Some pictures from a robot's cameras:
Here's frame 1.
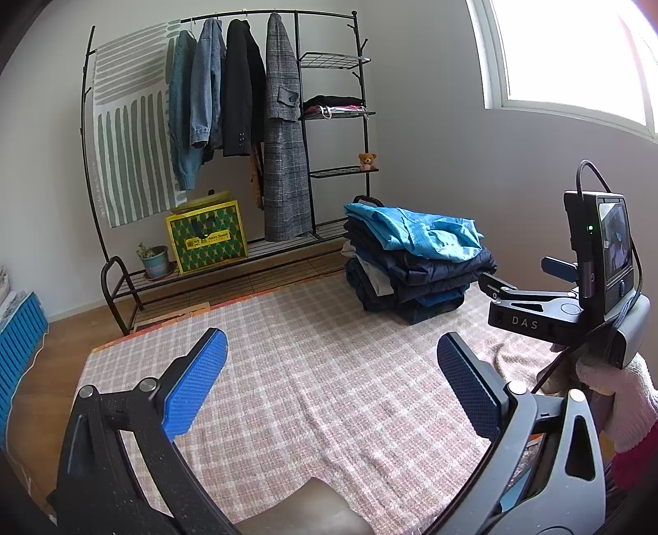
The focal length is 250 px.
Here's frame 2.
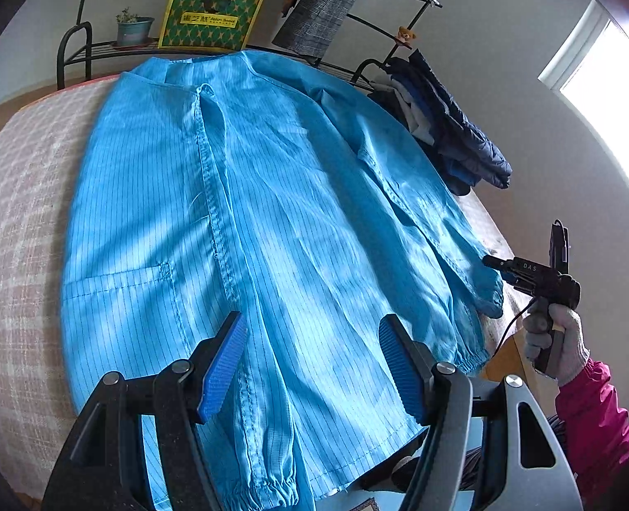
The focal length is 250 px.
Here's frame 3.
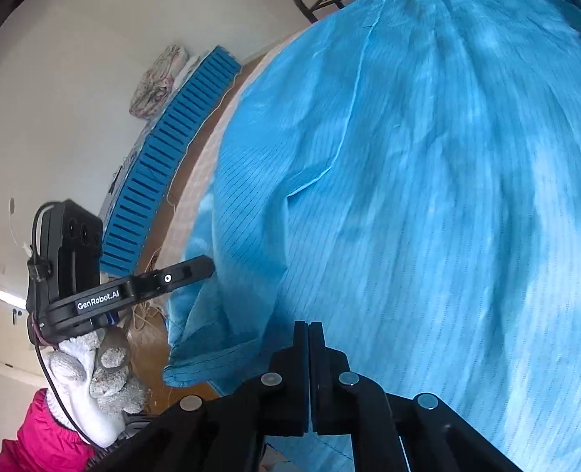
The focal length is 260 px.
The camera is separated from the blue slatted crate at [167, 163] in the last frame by 154 cm.
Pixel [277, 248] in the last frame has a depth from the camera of 18 cm.
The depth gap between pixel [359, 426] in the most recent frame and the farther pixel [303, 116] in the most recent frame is 19 cm.
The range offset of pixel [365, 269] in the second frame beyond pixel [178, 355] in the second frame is 11 cm.
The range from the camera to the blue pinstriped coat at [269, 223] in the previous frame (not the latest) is 24 cm.
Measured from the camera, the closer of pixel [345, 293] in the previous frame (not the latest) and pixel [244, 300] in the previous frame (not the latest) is pixel [244, 300] in the previous frame (not the latest).
